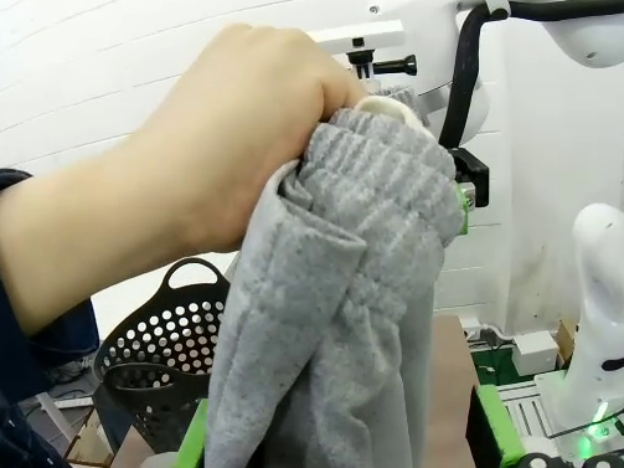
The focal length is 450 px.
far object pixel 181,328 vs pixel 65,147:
pixel 65,147
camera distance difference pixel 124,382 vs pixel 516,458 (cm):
42.6
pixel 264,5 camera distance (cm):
147.9
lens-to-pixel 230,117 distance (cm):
14.4
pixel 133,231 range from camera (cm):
14.1
